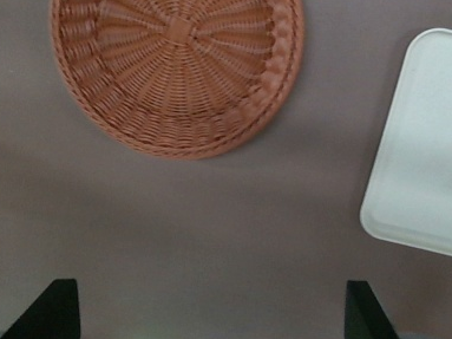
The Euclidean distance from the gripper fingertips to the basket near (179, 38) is forty-three centimetres.
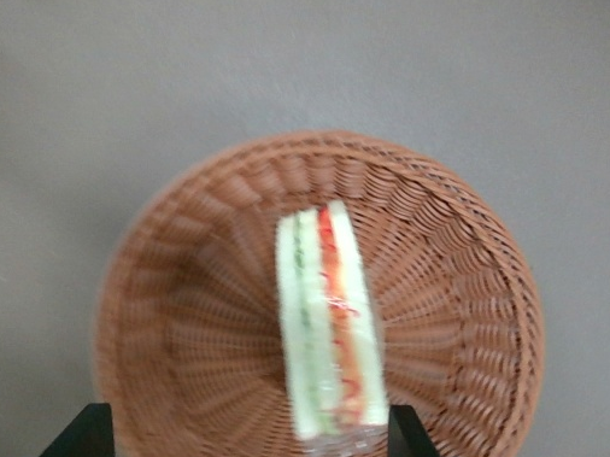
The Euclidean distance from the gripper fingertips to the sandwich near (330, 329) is ten centimetres.
